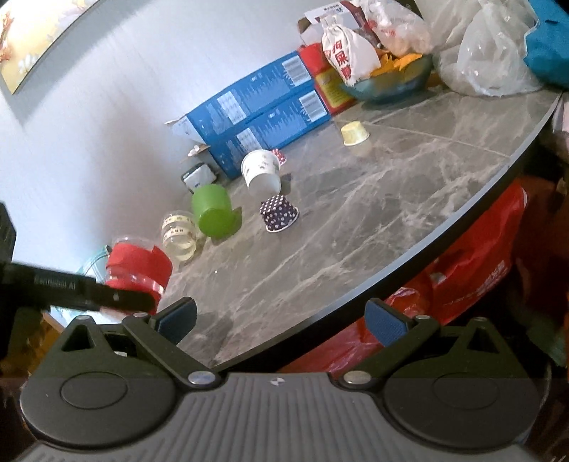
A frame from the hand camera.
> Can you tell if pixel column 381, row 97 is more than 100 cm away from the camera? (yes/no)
No
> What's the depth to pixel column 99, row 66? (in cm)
It's about 57.5 cm away.
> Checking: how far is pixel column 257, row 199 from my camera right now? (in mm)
410 mm.
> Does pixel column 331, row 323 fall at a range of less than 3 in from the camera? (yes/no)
No
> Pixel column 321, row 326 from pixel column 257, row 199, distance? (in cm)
I'd say 25.5 cm.
